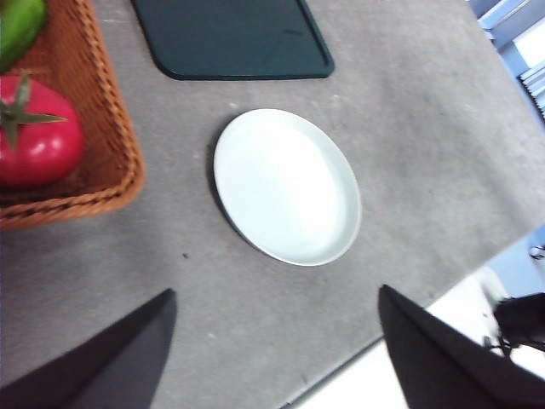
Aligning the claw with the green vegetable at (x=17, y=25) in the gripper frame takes 210 millimeters to the left and 97 millimeters up.
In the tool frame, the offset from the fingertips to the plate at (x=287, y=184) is 9 millimeters to the right, 61 millimeters down and 316 millimeters forward.
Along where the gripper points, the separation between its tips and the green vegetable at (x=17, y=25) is 234 millimeters.
